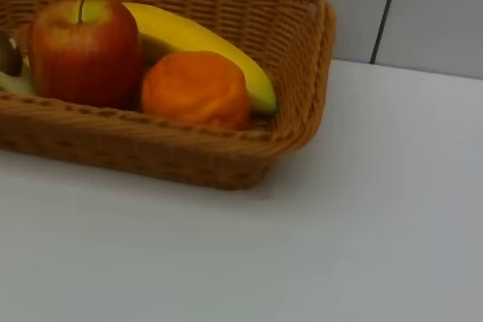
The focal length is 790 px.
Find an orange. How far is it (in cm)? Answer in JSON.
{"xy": [193, 86], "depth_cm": 52.6}
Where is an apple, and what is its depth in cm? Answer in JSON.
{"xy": [84, 53], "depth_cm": 52.5}
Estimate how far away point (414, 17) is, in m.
0.64
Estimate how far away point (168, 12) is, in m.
0.60
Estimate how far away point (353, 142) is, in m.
0.61
